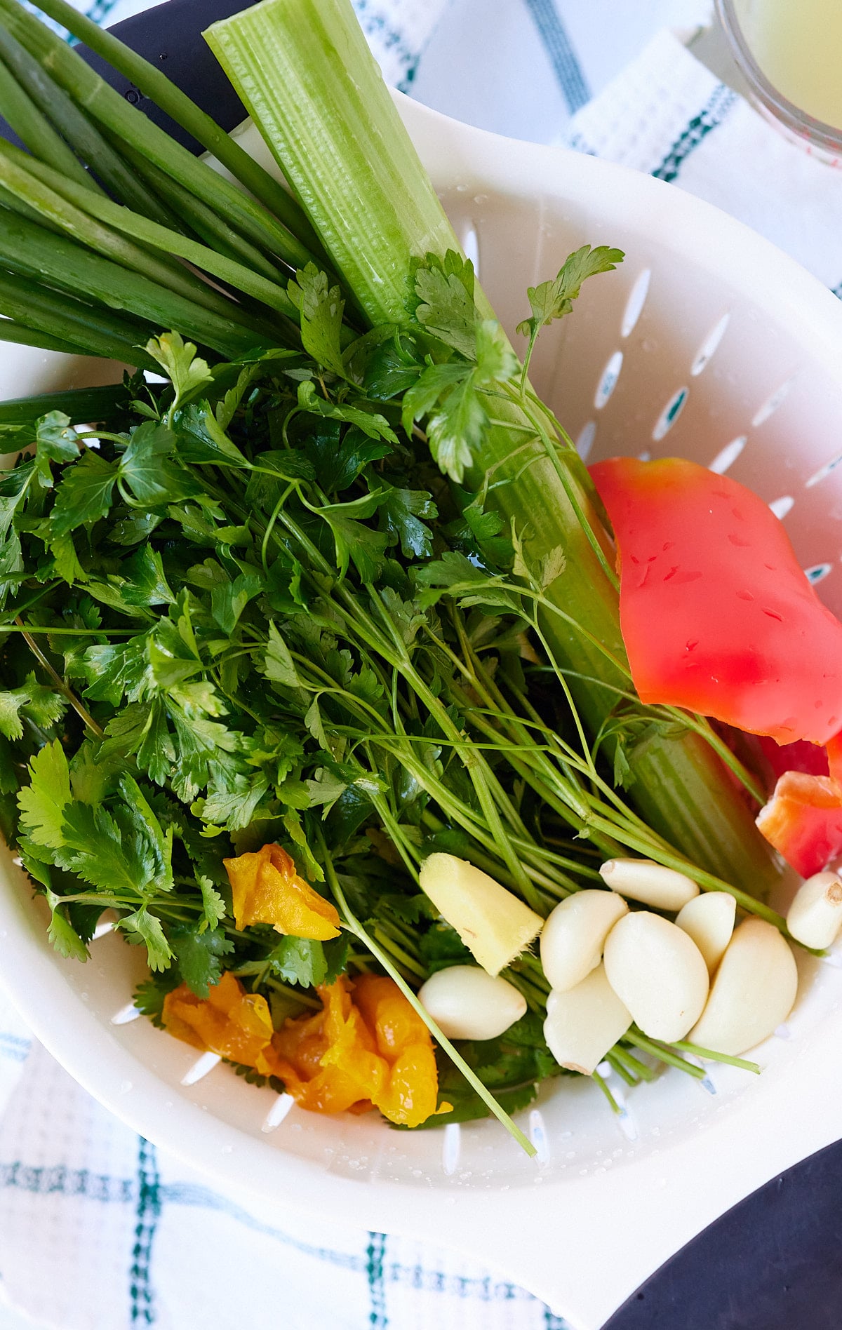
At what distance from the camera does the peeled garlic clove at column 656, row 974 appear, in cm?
Approximately 28.8 cm.
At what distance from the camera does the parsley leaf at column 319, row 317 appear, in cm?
Approximately 25.6 cm.
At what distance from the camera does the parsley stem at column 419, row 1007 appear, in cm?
Approximately 28.5 cm.
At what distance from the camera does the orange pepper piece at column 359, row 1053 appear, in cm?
Approximately 30.1 cm.
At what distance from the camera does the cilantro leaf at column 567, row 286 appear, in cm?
Approximately 25.8 cm.
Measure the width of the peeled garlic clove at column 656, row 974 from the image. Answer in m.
Best guess: 0.021 m.
